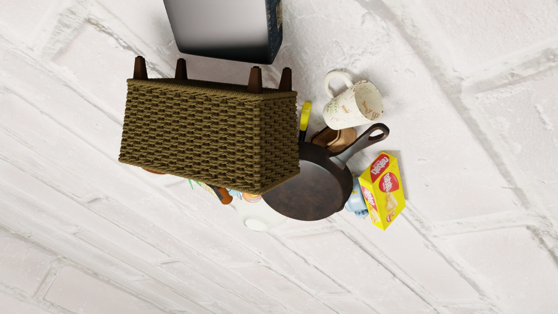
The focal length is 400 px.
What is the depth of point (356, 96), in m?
0.74
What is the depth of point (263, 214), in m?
1.25
